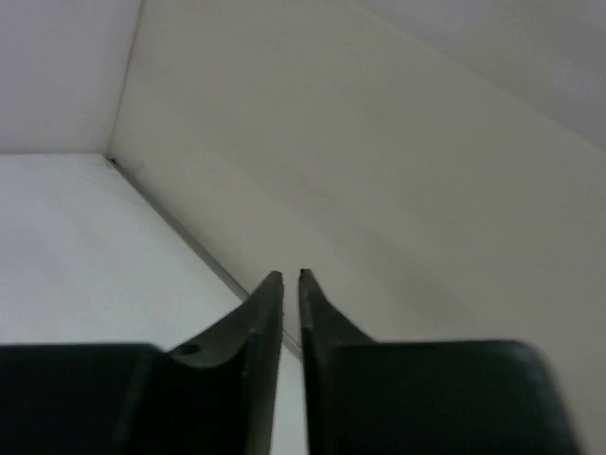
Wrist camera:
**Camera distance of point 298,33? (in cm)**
62 cm.

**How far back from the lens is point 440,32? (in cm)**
51 cm.

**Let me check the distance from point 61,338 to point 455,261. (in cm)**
58 cm.

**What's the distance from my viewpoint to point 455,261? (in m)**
0.56 m.

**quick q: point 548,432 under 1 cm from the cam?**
No.

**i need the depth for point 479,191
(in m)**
0.52 m.

